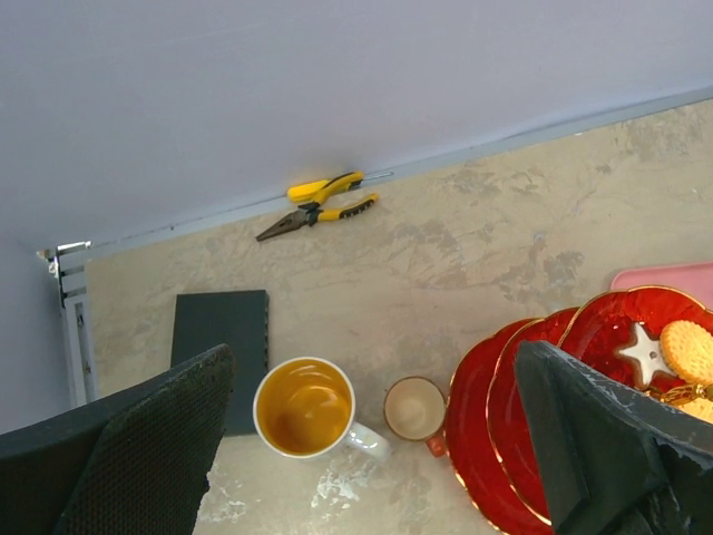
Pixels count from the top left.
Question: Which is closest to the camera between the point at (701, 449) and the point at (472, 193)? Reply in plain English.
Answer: Should be the point at (701, 449).

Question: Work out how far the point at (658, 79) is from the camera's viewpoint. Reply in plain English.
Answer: Its depth is about 68.8 centimeters.

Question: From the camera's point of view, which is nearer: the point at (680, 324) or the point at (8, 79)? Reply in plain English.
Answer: I'd say the point at (680, 324).

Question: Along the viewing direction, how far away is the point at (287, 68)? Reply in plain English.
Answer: I'd say 49.6 centimeters.

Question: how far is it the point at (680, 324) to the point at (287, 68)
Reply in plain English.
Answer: 42.5 centimeters or so.

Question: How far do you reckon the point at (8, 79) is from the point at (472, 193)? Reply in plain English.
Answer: About 50.2 centimeters.

